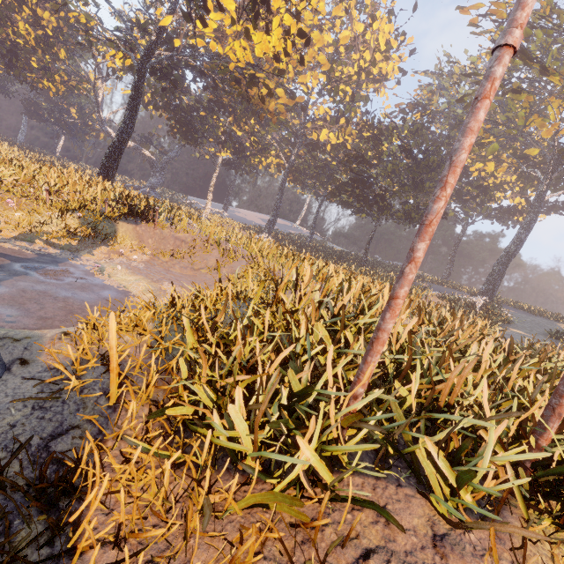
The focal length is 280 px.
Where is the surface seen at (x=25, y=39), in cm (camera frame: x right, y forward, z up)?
(-2878, 3159, 2720)

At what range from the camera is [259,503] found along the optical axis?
2330mm

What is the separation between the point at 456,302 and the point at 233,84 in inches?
1078

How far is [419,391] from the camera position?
12.7 ft

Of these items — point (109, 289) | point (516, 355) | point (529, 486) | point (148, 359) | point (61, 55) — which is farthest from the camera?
point (61, 55)

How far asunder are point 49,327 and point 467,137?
7.15m

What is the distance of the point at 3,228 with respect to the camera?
9.99 meters

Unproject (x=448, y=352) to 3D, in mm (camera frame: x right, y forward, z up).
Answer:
(2471, 4195, -1042)

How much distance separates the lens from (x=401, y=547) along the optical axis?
234 cm

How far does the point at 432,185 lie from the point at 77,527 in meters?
36.5

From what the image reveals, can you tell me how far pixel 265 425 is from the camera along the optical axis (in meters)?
3.17

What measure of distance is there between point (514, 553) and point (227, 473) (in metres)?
2.59

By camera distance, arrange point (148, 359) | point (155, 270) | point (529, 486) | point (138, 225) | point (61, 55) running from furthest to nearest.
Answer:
point (61, 55) → point (138, 225) → point (155, 270) → point (148, 359) → point (529, 486)

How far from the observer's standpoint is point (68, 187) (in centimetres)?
1301

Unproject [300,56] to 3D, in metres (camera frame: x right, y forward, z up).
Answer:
(1.21, 18.00, 14.37)

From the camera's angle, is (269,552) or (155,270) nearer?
(269,552)

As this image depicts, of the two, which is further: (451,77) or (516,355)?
(451,77)

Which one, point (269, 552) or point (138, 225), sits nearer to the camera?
point (269, 552)

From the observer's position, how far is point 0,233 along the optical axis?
371 inches

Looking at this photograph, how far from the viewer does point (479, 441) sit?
3.44m

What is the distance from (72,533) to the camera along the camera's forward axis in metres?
1.90

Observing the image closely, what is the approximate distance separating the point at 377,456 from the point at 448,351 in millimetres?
1908

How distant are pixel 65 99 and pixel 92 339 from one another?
73822mm
